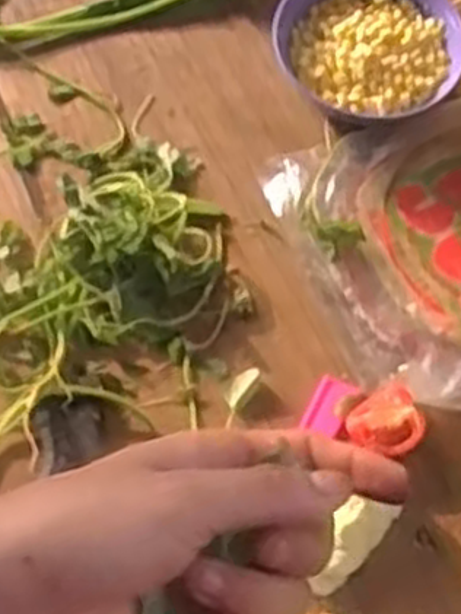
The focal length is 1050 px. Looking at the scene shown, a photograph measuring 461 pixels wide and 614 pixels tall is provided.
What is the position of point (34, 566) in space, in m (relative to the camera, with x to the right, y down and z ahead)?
(-0.059, 0.078, 0.322)

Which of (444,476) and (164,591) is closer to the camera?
(164,591)

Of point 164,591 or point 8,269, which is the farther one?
point 8,269

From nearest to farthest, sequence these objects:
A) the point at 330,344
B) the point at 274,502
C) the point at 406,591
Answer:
the point at 274,502 → the point at 406,591 → the point at 330,344

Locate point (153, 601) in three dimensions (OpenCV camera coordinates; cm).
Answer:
(-2.5, 9.7, 35.1)

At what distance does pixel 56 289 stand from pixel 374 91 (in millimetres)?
296

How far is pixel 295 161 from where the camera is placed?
790mm

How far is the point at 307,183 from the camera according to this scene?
2.556ft

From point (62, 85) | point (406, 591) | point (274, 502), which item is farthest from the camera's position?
point (62, 85)

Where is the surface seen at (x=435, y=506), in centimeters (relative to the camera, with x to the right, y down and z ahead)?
(13.5, 13.1, 68.5)

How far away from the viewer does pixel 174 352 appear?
2.350 feet

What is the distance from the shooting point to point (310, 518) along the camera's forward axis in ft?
1.149

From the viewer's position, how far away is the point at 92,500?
32.7 cm

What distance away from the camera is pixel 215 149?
2.679 feet

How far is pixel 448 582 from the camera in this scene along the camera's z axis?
0.658 metres

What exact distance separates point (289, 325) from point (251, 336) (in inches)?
1.10

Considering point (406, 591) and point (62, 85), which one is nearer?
point (406, 591)

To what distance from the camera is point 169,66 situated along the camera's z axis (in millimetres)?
861

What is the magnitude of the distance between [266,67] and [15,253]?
27.1cm

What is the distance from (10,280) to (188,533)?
1.436 feet

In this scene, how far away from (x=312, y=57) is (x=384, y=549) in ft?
1.278

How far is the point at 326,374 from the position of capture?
72.1cm

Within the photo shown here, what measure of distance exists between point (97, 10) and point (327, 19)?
195 millimetres
